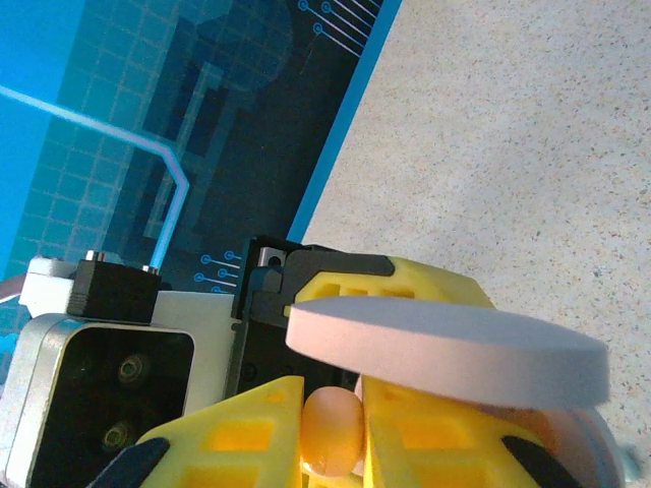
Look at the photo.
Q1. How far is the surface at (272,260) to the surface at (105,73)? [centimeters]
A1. 56.3 cm

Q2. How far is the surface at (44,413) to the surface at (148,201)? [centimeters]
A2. 61.3 cm

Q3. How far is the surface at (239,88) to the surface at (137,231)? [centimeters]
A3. 28.9 cm

